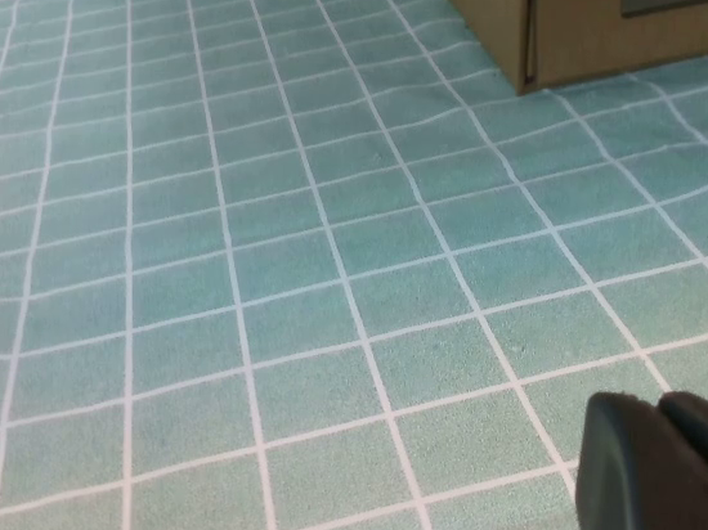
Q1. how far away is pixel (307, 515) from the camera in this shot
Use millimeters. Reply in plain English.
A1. 252 millimetres.

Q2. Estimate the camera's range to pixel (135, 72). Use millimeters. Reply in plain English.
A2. Estimated at 532 millimetres.

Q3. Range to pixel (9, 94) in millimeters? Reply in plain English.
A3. About 528 millimetres from the camera.

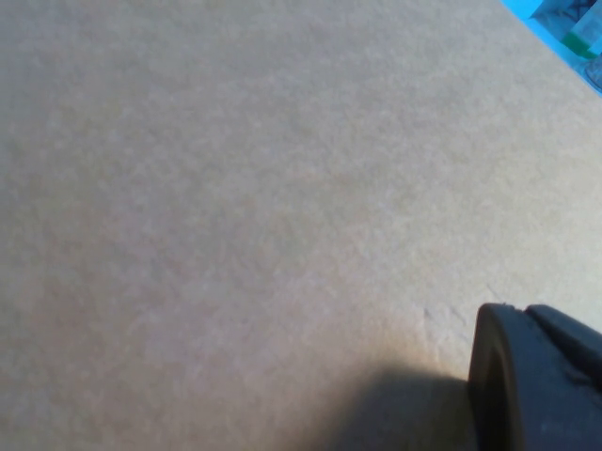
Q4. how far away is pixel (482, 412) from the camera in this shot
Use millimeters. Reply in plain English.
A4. 105 millimetres.

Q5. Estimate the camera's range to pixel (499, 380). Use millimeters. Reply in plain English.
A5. Estimated at 94 millimetres.

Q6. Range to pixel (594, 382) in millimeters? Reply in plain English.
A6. About 86 millimetres from the camera.

